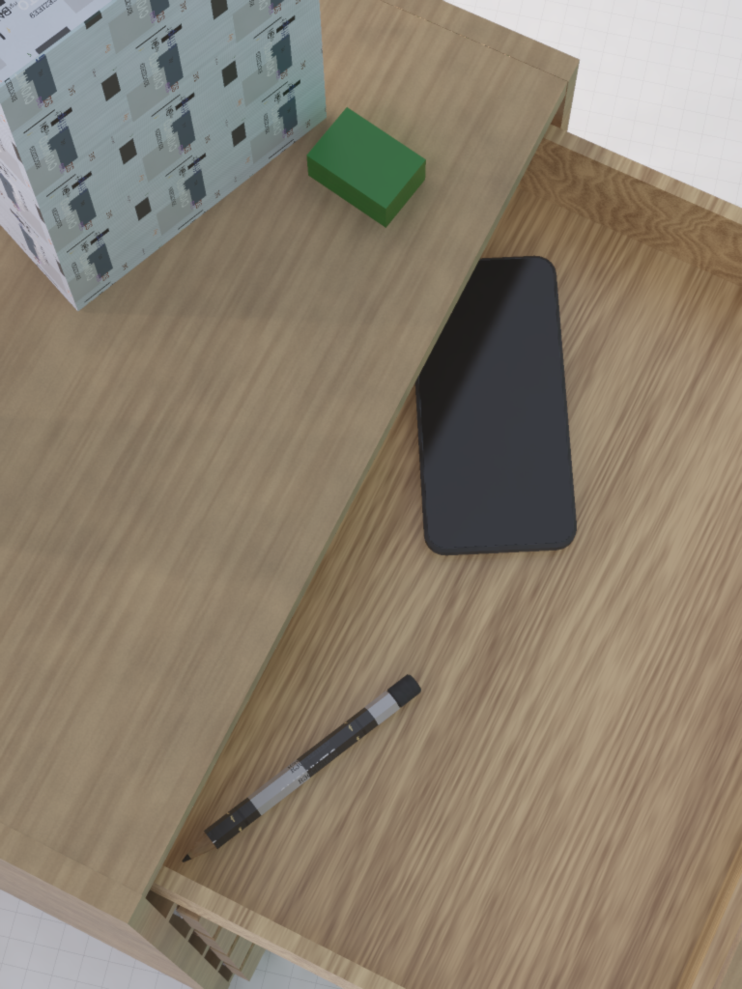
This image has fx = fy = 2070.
### I want to know how far the block seen at 366,167 is from the camera.
92cm

### Order the phone seen at 498,417 and pixel 10,888 by distance to the camera: which is closest?
the phone seen at 498,417

### Compare pixel 133,404 with pixel 637,87: which one is closer to the camera?
pixel 133,404

### Tell me how far into the scene pixel 378,720 sits, measured from the camera.
95cm

### Along the viewing direction, how far away is the pencil seen at 305,766?
94cm

### How far does the camera sit from pixel 143,575?
89cm

### I need the actual distance from the pencil seen at 305,766 to the block seen at 366,167, not the on-screen one.
27cm

